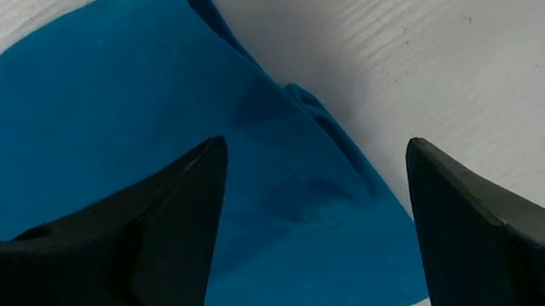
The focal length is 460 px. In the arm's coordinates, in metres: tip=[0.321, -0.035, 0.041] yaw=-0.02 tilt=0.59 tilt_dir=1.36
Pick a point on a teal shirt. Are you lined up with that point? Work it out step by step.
Teal shirt: pixel (91, 123)
Going straight down, the gripper lands at: (309, 127)
Gap right in the picture ~ -0.076 m
Gap up in the picture ~ 0.004 m
Picture right, in the arm's axes = (cos(yaw), sin(yaw)) = (cos(-0.02), sin(-0.02)) = (1.000, -0.020)
Picture up, in the arm's axes = (-sin(yaw), cos(yaw)) = (0.020, 1.000)
Move = gap right * picture right + gap up * picture up = -0.076 * (1.000, -0.020) + 0.004 * (0.020, 1.000) = (-0.076, 0.006) m
New position = tip + move = (0.321, -0.035) + (-0.076, 0.006) = (0.245, -0.029) m
Length of the move = sqrt((-0.076)**2 + 0.006**2) = 0.076 m
Lined up (within 0.02 m)? 0.076 >= 0.02, so no
